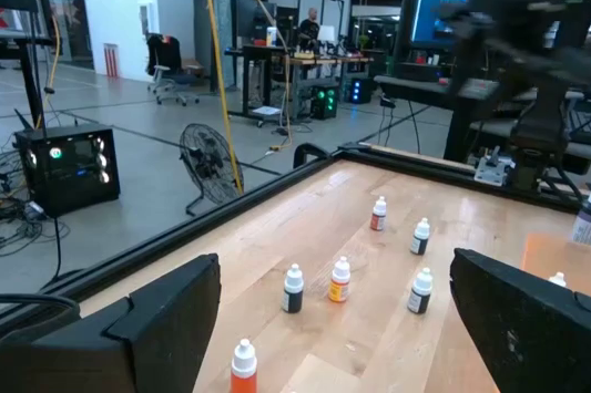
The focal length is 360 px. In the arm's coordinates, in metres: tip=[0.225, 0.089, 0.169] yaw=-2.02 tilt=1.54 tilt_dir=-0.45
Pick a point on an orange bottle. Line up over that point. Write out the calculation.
Orange bottle: at (244, 364)
Spot straight below the gripper: below the picture
Error right in the picture: about -0.036 m
Error up in the picture: about 0.096 m
Picture right, in the arm's axes = (cos(yaw), sin(yaw)) = (cos(-2.02), sin(-2.02)) = (-0.434, -0.901)
Picture up, in the arm's axes = (-sin(yaw), cos(yaw)) = (0.901, -0.434)
Move = error right * picture right + error up * picture up = -0.036 * (-0.434, -0.901) + 0.096 * (0.901, -0.434) = (0.102, -0.009) m
Goal = tip + move = (0.225, 0.089) + (0.102, -0.009) = (0.327, 0.080) m
Length of the move = sqrt(0.102^2 + (-0.009)^2) = 0.102 m
Lined up before moving (within 0.02 m)? 0.102 >= 0.02, so no
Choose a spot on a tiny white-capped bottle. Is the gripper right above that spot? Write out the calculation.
Tiny white-capped bottle: at (293, 278)
Spot straight below the gripper: below the picture
Error right in the picture: about -0.005 m
Error up in the picture: about 0.193 m
Picture right, in the arm's axes = (cos(yaw), sin(yaw)) = (cos(-2.02), sin(-2.02)) = (-0.434, -0.901)
Picture up, in the arm's axes = (-sin(yaw), cos(yaw)) = (0.901, -0.434)
Move = error right * picture right + error up * picture up = -0.005 * (-0.434, -0.901) + 0.193 * (0.901, -0.434) = (0.176, -0.079) m
Goal = tip + move = (0.225, 0.089) + (0.176, -0.079) = (0.401, 0.010) m
Length of the move = sqrt(0.176^2 + (-0.079)^2) = 0.193 m
Lined up (within 0.02 m)? 0.193 >= 0.02, so no
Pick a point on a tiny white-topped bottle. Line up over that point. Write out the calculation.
Tiny white-topped bottle: at (421, 234)
Spot straight below the gripper: below the picture
Error right in the picture: about 0.158 m
Error up in the picture: about 0.316 m
Picture right, in the arm's axes = (cos(yaw), sin(yaw)) = (cos(-2.02), sin(-2.02)) = (-0.434, -0.901)
Picture up, in the arm's axes = (-sin(yaw), cos(yaw)) = (0.901, -0.434)
Move = error right * picture right + error up * picture up = 0.158 * (-0.434, -0.901) + 0.316 * (0.901, -0.434) = (0.216, -0.280) m
Goal = tip + move = (0.225, 0.089) + (0.216, -0.280) = (0.441, -0.191) m
Length of the move = sqrt(0.216^2 + (-0.280)^2) = 0.354 m
Lined up before moving (within 0.02 m)? 0.354 >= 0.02, so no
